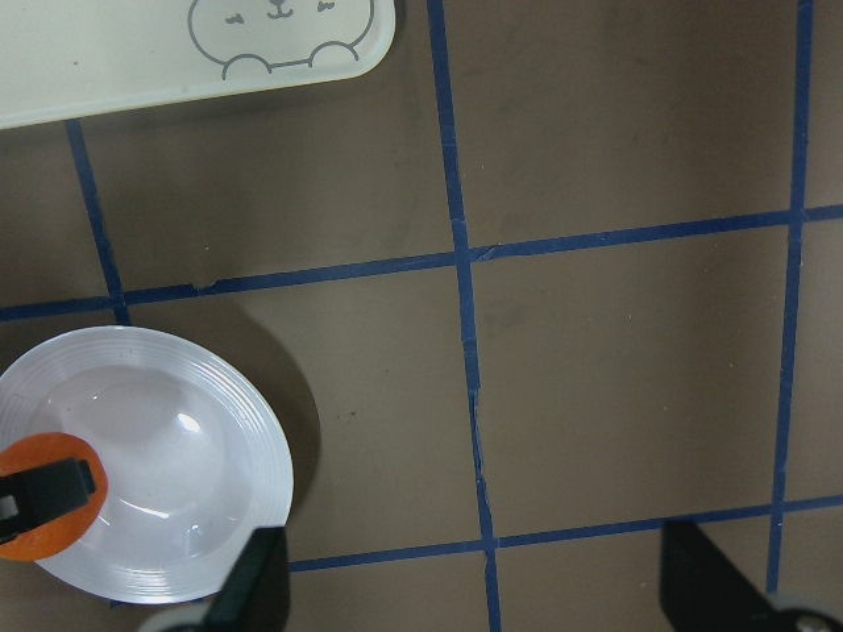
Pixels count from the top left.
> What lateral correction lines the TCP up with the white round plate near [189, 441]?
Left: 7.4 in.
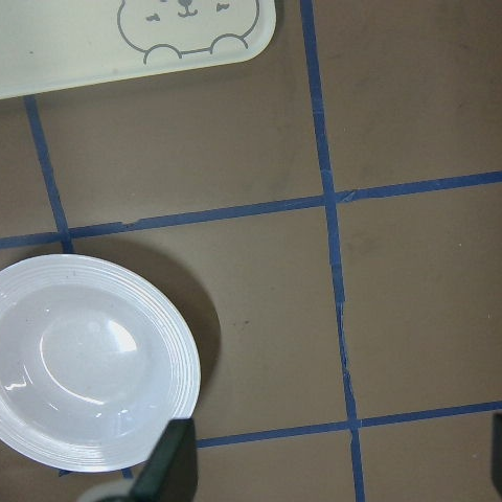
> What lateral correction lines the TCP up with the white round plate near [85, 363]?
Left: 8.9 in.
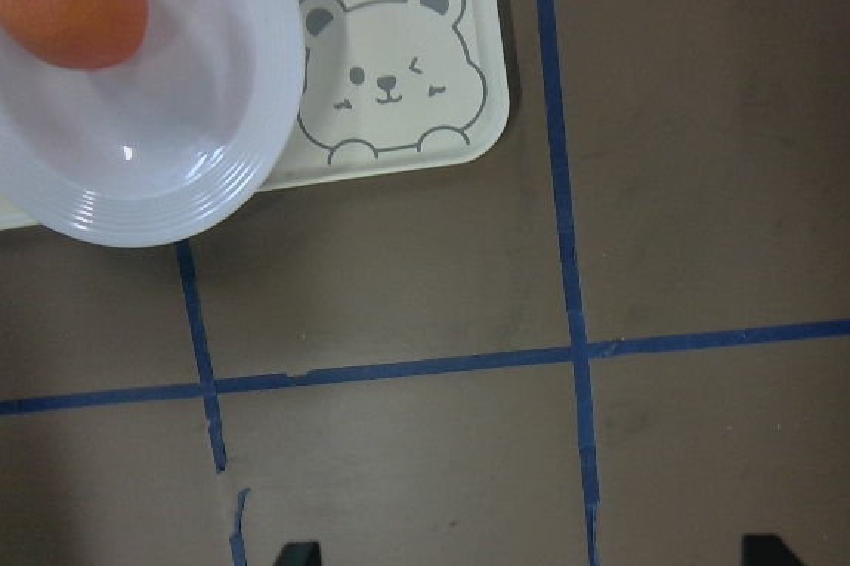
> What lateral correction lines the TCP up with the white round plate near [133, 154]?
Left: 9.0 in.
